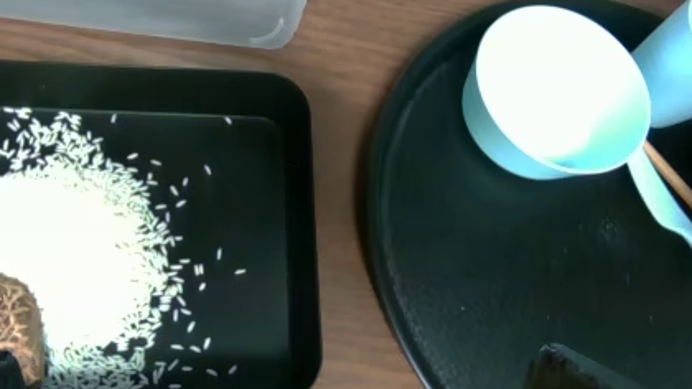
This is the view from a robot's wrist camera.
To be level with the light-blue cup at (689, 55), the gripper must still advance 255mm.
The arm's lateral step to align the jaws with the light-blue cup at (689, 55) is 251mm to the right.
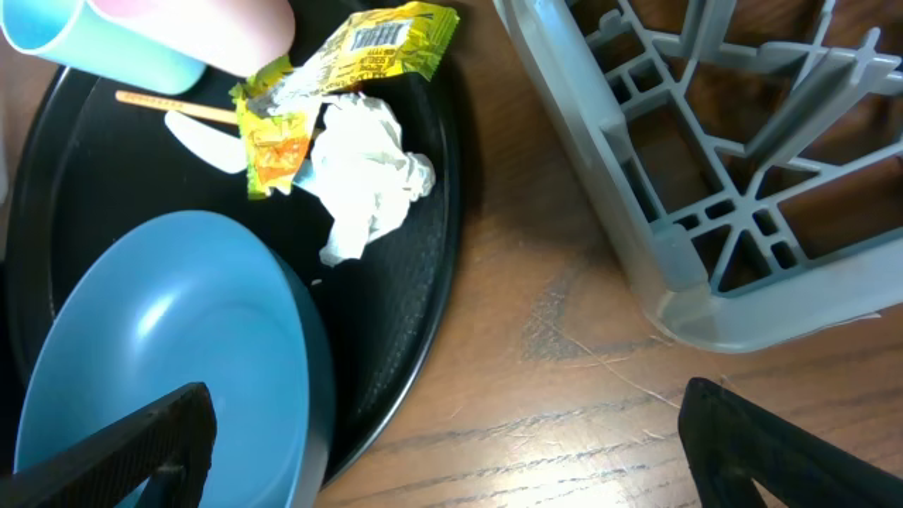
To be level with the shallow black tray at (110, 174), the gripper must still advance 248mm.
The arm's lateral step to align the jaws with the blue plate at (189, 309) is 158mm to the left.
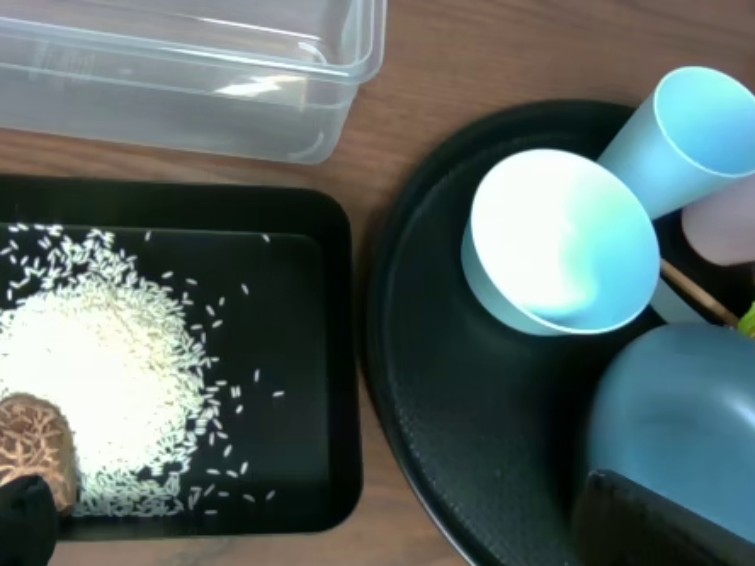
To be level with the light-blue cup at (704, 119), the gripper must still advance 296mm.
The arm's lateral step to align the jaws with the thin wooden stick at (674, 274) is 245mm to the right.
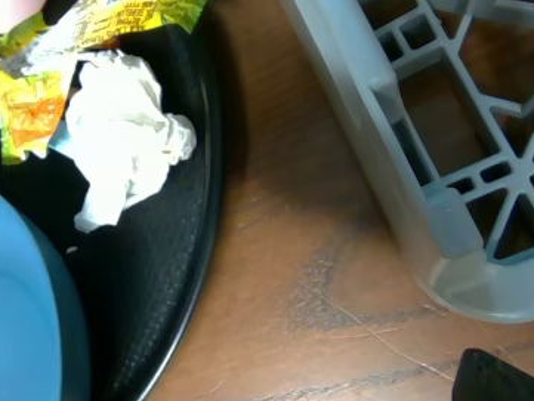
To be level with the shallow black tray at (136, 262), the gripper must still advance 135mm.
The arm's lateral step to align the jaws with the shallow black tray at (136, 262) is 37mm to the left.
